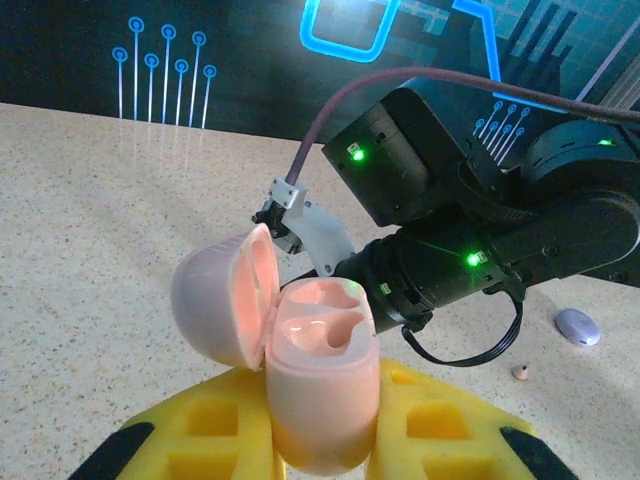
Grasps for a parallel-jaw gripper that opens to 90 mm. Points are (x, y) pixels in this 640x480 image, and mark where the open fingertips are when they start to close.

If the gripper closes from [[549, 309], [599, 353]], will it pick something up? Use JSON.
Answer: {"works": true}

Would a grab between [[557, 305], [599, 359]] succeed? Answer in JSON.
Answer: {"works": true}

